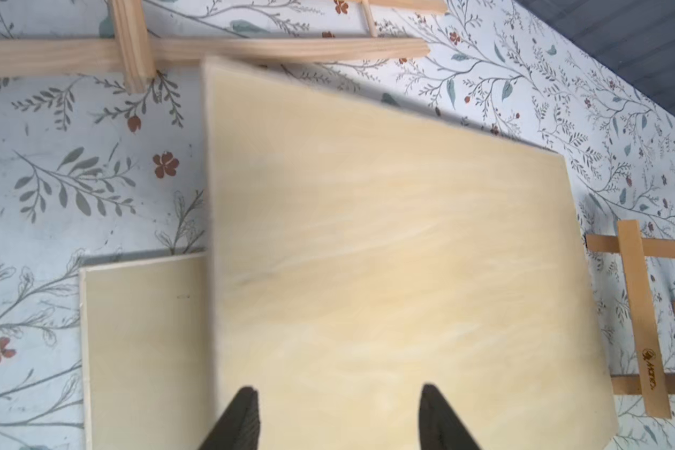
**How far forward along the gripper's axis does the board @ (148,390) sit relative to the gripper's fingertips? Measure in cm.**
7.8 cm.

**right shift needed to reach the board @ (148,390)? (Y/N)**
N.

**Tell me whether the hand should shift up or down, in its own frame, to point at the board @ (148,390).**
Down.

